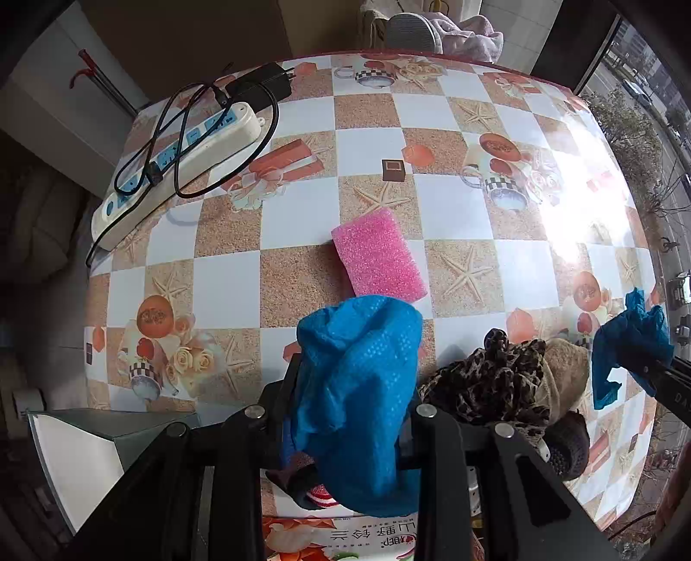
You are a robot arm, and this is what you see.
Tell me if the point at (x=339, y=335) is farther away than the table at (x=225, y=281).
no
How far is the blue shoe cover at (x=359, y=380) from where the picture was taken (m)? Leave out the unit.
0.067
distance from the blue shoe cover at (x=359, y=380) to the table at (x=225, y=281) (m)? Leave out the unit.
0.175
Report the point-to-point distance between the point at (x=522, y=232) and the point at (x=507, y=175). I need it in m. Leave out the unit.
0.063
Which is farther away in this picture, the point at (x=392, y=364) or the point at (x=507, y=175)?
point at (x=507, y=175)
